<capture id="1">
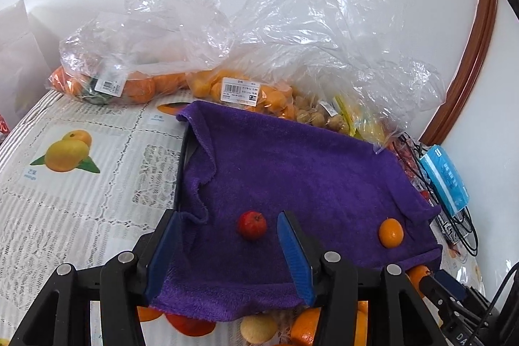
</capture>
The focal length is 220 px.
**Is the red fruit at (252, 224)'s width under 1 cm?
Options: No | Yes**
No

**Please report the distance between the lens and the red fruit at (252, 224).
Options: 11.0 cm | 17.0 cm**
17.0 cm

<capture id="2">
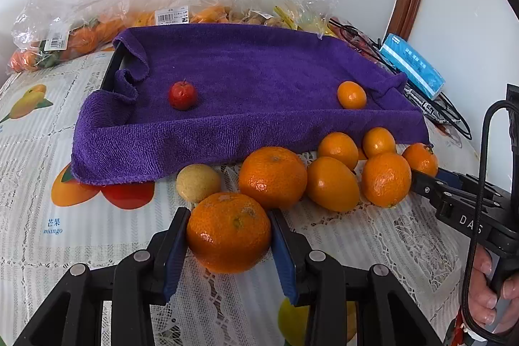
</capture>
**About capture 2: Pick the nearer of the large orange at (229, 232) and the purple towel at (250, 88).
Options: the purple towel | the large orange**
the large orange

